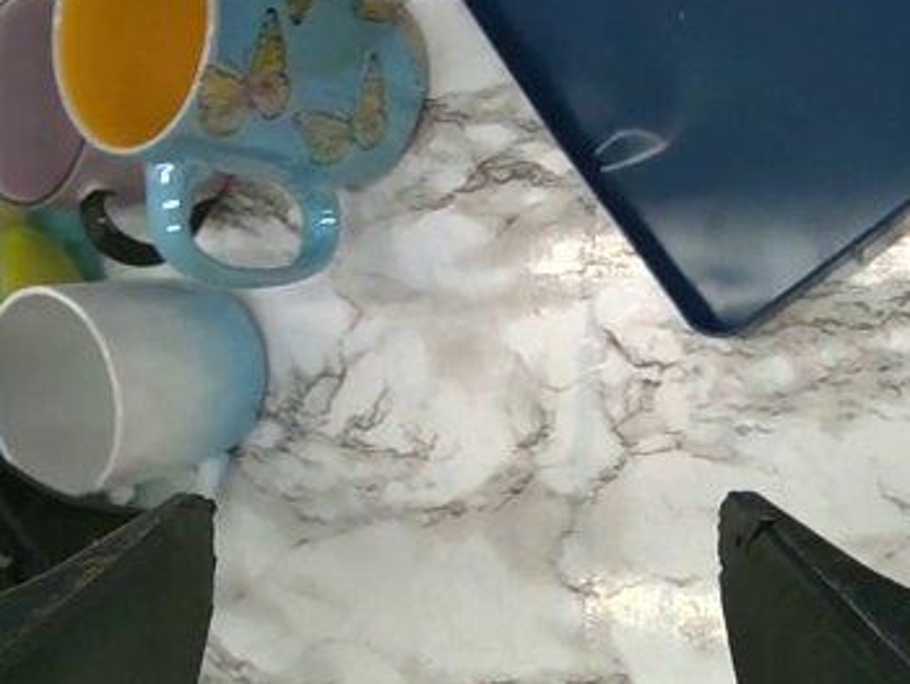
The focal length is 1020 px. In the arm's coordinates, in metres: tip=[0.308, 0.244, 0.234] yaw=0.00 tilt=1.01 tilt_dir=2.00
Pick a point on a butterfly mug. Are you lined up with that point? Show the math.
Butterfly mug: pixel (279, 68)
Spot straight below the gripper: (861, 443)
Error right in the picture ≈ -0.165 m
Error up in the picture ≈ 0.129 m
Picture right, in the arm's axes = (cos(yaw), sin(yaw)) = (cos(0.00), sin(0.00)) = (1.000, 0.000)
Picture up, in the arm's axes = (-sin(yaw), cos(yaw)) = (0.000, 1.000)
Move = error right * picture right + error up * picture up = -0.165 * (1.000, 0.000) + 0.129 * (0.000, 1.000) = (-0.165, 0.129) m
New position = tip + move = (0.308, 0.244) + (-0.165, 0.129) = (0.143, 0.373) m
Distance to move = sqrt((-0.165)^2 + 0.129^2) = 0.209 m
Lined up (within 0.02 m)? 0.209 >= 0.02, so no
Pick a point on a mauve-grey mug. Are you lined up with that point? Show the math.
Mauve-grey mug: pixel (9, 97)
Spot straight below the gripper: (861, 443)
Error right in the picture ≈ -0.341 m
Error up in the picture ≈ 0.151 m
Picture right, in the arm's axes = (cos(yaw), sin(yaw)) = (cos(0.00), sin(0.00)) = (1.000, 0.000)
Picture up, in the arm's axes = (-sin(yaw), cos(yaw)) = (0.000, 1.000)
Move = error right * picture right + error up * picture up = -0.341 * (1.000, 0.000) + 0.151 * (0.000, 1.000) = (-0.341, 0.151) m
New position = tip + move = (0.308, 0.244) + (-0.341, 0.151) = (-0.033, 0.395) m
Distance to move = sqrt((-0.341)^2 + 0.151^2) = 0.373 m
Lined up (within 0.02 m)? 0.373 >= 0.02, so no
